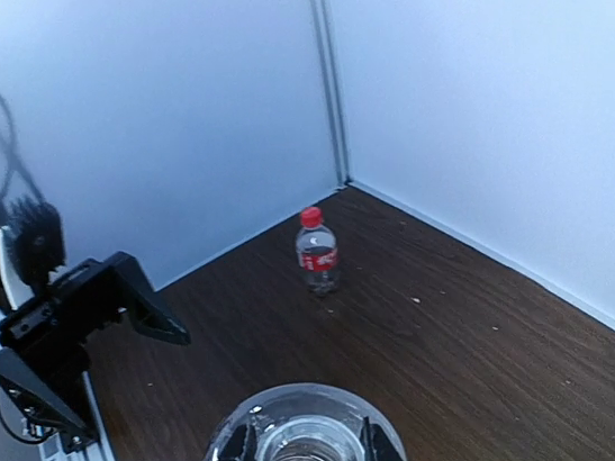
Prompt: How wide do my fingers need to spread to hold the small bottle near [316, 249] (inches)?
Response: 2.5

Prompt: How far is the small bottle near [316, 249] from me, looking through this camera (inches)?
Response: 23.0

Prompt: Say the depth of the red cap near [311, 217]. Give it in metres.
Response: 0.560

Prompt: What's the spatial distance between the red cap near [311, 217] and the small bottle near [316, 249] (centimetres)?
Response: 5.3

